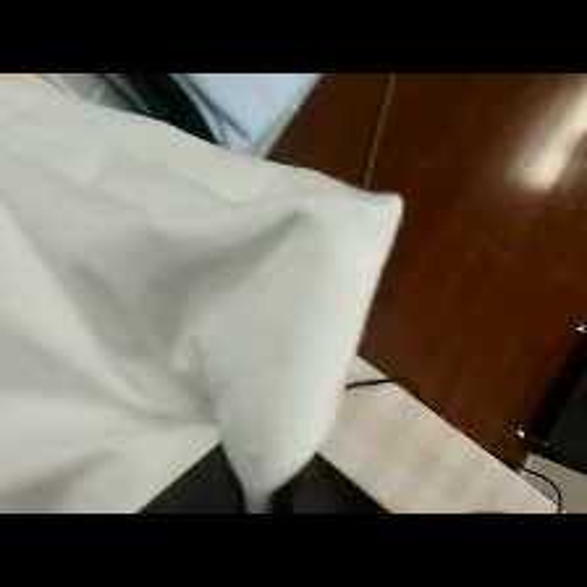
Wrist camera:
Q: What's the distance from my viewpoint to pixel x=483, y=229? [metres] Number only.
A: 1.32
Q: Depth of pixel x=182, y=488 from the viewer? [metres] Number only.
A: 0.14
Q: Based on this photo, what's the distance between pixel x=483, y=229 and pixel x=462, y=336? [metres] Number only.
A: 0.24
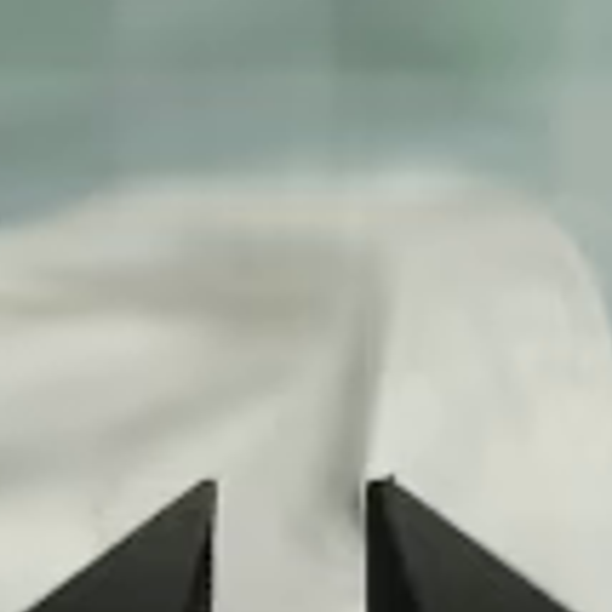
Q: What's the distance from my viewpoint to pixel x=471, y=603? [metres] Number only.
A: 0.15
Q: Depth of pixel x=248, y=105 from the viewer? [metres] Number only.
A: 0.23
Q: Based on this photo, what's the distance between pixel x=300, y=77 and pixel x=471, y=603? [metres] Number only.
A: 0.11
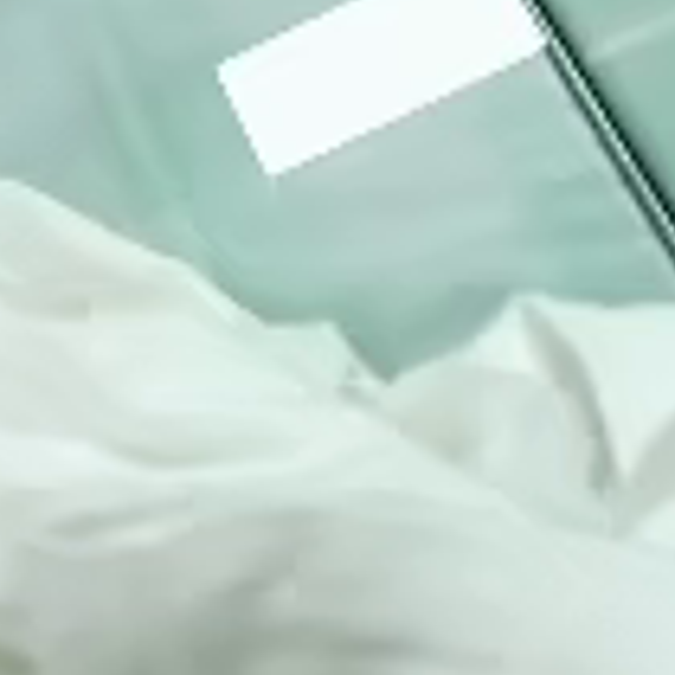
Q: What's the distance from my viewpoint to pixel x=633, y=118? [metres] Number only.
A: 0.36
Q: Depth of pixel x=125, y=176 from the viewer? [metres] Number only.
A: 0.37
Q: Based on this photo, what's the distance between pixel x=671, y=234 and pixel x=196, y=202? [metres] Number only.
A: 0.11
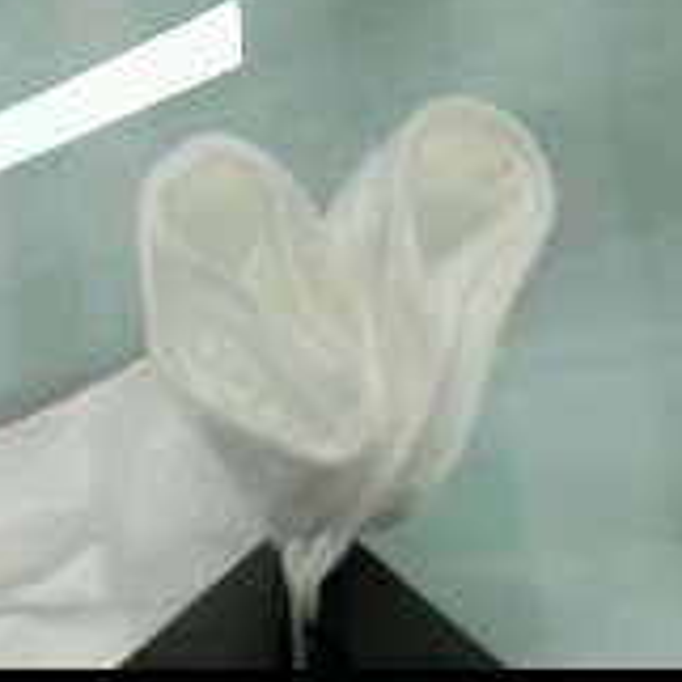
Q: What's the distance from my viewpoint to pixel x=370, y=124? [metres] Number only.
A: 0.27
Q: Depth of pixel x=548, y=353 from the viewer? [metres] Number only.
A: 0.24
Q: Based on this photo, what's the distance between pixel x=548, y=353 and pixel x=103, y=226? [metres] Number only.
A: 0.16
